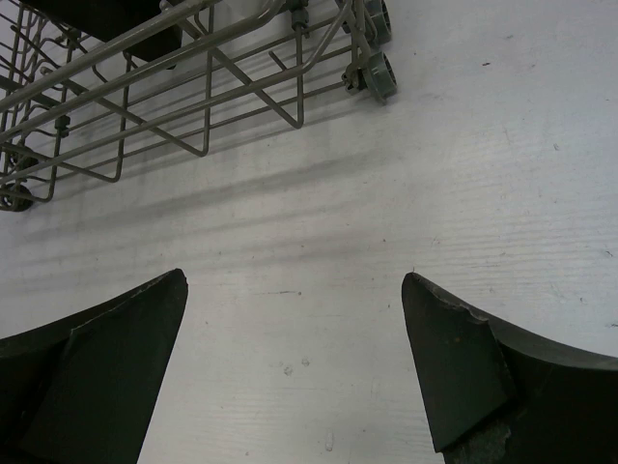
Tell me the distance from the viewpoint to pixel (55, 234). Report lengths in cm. 44.3 centimetres
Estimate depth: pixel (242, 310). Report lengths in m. 0.300 metres
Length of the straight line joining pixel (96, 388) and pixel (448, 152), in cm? 23.4 centimetres
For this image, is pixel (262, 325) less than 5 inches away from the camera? No
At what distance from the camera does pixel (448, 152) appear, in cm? 24.9 centimetres
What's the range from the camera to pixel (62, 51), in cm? 51.5 centimetres
